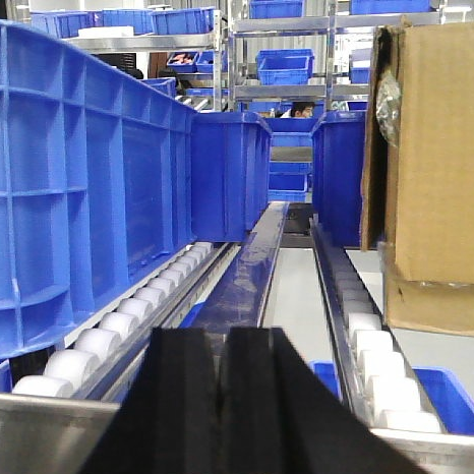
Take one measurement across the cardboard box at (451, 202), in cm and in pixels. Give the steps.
Physical size ≈ 19.1 cm
Opposite edges: (451, 23), (451, 333)
Size in pixels = 333 - 23 = 310 px
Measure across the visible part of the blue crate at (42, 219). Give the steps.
Physical size ≈ 16.3 cm
Opposite edges: (42, 34), (42, 347)
Size in pixels = 347 - 34 = 313 px
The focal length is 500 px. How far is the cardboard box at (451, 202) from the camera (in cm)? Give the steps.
Distance = focal length * physical size / size in pixels = 500 * 19.1 / 310 = 30.8 cm
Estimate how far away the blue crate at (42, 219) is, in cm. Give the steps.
Distance = focal length * physical size / size in pixels = 500 * 16.3 / 313 = 26.0 cm
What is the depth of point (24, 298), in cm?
26.6
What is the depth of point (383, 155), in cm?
36.7
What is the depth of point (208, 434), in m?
0.076
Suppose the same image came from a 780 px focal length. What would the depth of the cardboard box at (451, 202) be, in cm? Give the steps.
Distance = focal length * physical size / size in pixels = 780 * 19.1 / 310 = 48.1 cm
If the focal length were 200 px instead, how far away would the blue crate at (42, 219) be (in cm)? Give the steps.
Distance = focal length * physical size / size in pixels = 200 * 16.3 / 313 = 10.4 cm
